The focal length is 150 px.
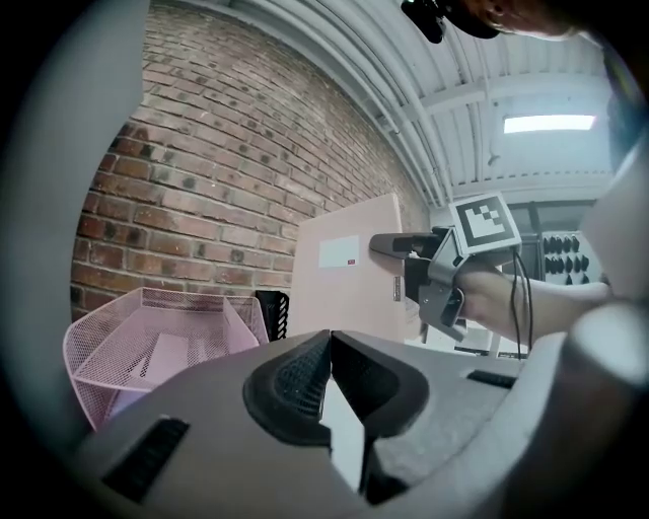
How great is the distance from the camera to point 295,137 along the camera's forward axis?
554mm

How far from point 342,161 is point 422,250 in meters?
0.783

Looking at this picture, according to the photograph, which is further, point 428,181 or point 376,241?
point 428,181

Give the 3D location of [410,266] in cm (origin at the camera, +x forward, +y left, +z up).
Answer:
(18.9, -11.0, -1.4)

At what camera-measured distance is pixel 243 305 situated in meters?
0.416

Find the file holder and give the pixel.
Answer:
(112,351)

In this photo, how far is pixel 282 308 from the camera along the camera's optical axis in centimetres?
49.3

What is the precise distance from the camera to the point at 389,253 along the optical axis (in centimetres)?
20.2

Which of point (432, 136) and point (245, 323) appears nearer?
point (245, 323)

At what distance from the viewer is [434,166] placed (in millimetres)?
1556

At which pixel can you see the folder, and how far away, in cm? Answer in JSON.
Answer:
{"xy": [339, 288], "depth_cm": 25.6}

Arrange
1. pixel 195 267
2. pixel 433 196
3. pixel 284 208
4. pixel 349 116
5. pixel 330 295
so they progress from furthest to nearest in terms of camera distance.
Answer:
pixel 433 196, pixel 349 116, pixel 284 208, pixel 195 267, pixel 330 295

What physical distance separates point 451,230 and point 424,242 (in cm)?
3.7

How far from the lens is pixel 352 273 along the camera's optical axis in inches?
9.75

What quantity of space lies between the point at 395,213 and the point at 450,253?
11.8 centimetres

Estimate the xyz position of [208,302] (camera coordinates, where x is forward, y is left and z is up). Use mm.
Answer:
(347, 324, -129)

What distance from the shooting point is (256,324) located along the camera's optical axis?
39.3cm

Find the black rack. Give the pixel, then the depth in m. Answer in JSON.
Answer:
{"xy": [273, 311], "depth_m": 0.463}

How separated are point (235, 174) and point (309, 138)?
412mm

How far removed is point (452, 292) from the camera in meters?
0.139
